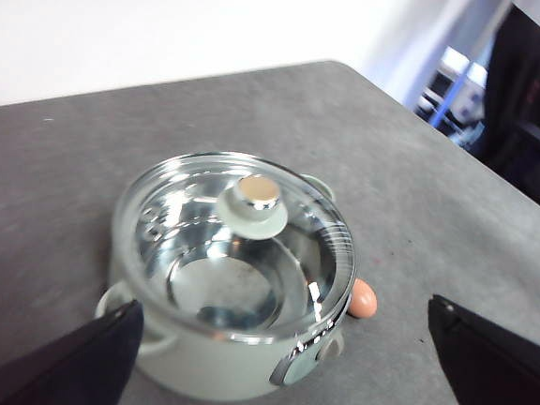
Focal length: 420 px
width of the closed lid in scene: 23.7 centimeters
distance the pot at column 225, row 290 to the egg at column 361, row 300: 17.5 centimeters
